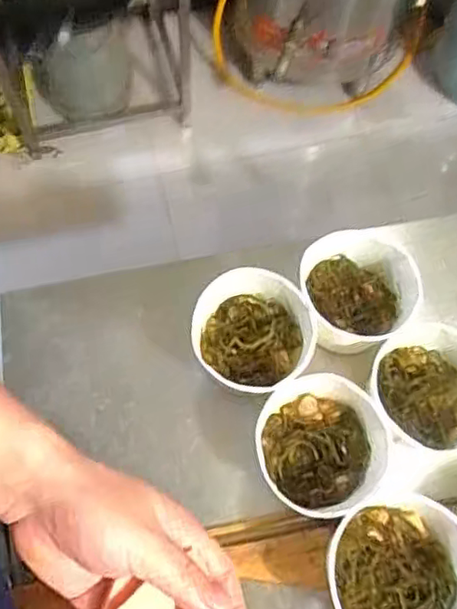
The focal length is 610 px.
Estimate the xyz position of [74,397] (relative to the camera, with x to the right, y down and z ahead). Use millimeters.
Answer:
(-161, 94, 652)

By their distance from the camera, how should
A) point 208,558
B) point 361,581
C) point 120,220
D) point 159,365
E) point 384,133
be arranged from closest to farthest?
1. point 208,558
2. point 361,581
3. point 159,365
4. point 120,220
5. point 384,133

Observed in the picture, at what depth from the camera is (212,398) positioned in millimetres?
652

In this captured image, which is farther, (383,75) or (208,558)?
(383,75)

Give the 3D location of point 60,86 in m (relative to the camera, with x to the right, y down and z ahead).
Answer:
(-0.480, -0.623, 1.672)

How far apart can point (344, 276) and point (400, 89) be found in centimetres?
131.5

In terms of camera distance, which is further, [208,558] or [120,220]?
[120,220]

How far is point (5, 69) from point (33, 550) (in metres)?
1.634

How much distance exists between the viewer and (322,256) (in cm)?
65.6

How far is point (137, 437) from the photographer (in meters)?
0.645

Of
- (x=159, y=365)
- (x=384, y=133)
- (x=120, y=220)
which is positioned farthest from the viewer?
(x=384, y=133)

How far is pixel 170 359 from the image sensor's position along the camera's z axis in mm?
664

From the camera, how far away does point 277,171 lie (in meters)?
1.758

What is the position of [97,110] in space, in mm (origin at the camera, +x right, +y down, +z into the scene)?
(-386, -572, 1729)

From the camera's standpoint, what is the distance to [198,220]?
70.71 inches

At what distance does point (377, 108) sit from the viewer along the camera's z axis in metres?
1.771

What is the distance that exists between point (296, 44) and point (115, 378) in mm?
1123

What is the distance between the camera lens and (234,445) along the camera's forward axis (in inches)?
25.11

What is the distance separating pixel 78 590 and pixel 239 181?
57.23 inches

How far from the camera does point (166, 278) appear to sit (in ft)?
2.220

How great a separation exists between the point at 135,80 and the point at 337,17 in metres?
0.583

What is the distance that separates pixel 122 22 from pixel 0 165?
2.000 ft

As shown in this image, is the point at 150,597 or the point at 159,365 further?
the point at 159,365
